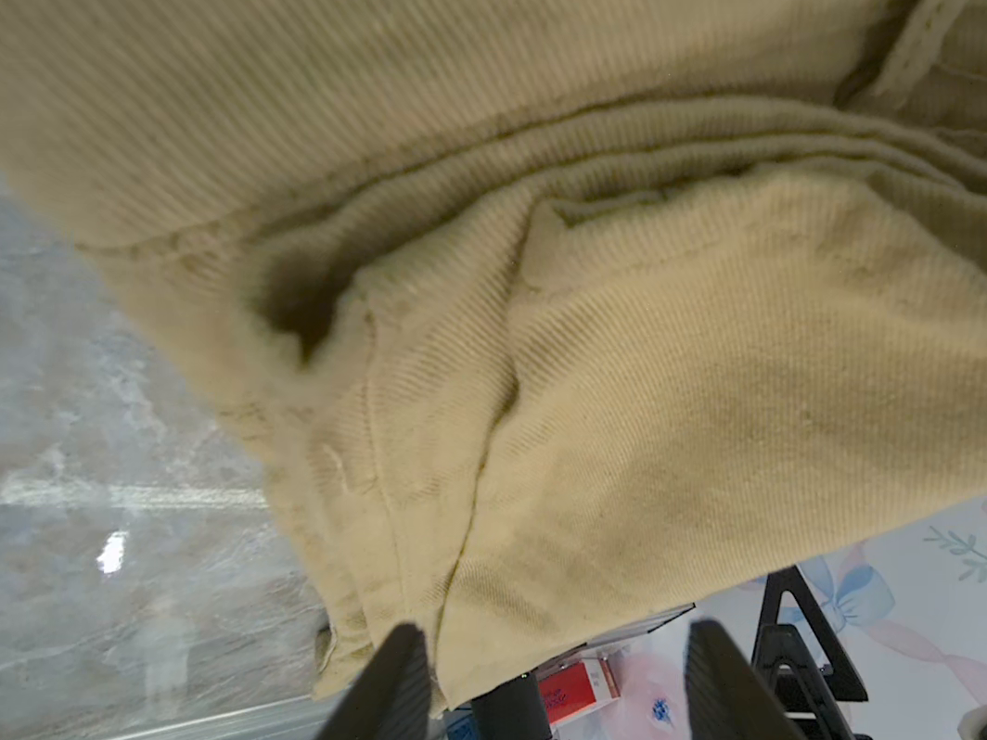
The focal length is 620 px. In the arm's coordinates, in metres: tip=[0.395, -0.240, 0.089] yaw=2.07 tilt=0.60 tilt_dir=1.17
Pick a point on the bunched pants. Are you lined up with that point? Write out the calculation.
Bunched pants: at (547, 302)
Going straight down, the gripper lands at: (429, 284)
Offset right in the picture ≈ 0.016 m
Offset up in the picture ≈ 0.020 m, after correcting for the viewing angle (in raw pixels, the point is below the landing spot)
Picture right, in the arm's axes = (cos(yaw), sin(yaw)) = (cos(2.07), sin(2.07)) = (-0.479, 0.878)
Picture up, in the arm's axes = (-sin(yaw), cos(yaw)) = (-0.878, -0.479)
Move = offset right × picture right + offset up × picture up = 0.016 × (-0.479, 0.878) + 0.020 × (-0.878, -0.479) = (-0.025, 0.004) m
Target = tip + move = (0.395, -0.240) + (-0.025, 0.004) = (0.370, -0.236) m
Length of the move = √((-0.025)² + 0.004²) = 0.025 m
Lined up (within 0.02 m)? 0.025 ≥ 0.02, so no
